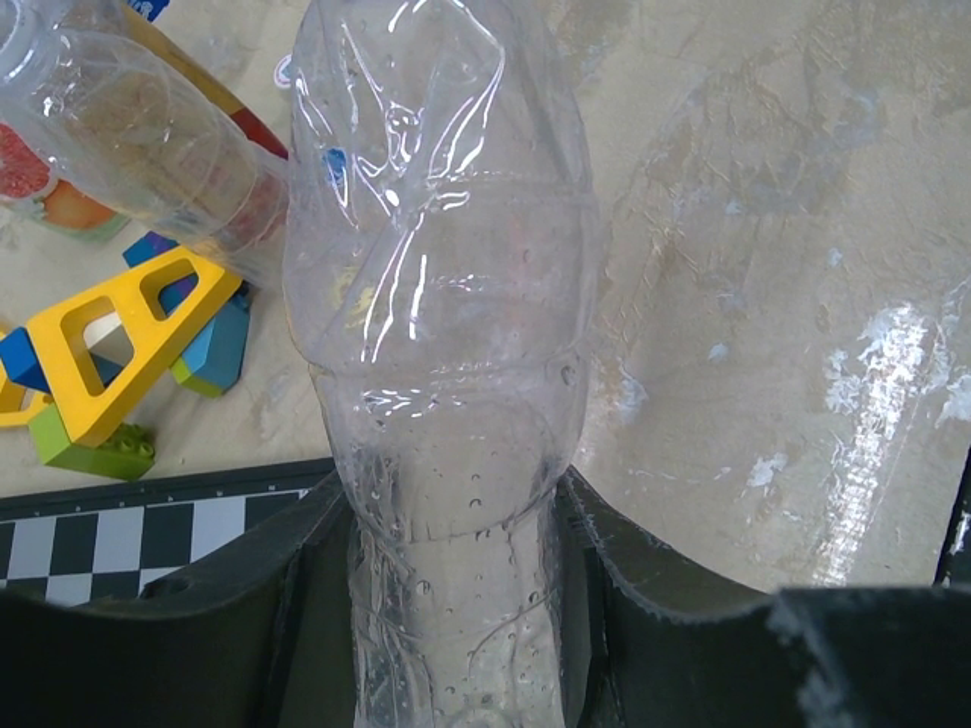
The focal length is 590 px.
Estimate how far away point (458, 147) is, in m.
0.082
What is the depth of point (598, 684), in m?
0.075
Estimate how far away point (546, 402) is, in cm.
9.0
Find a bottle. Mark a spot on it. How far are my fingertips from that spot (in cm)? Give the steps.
Where the fingertips would meet: at (462, 466), depth ≈ 14.8 cm
Bottle: at (119, 122), depth ≈ 21.8 cm
Ahead = object depth − fingertip depth = 21.8 − 14.8 = 7.0 cm
Right of the fingertips ≈ -13.2 cm
Down from the fingertips ≈ -11.7 cm
Straight-line distance = √(ahead² + right² + down²) = √(7.0² + (-13.2)² + (-11.7)²) = 19.0 cm
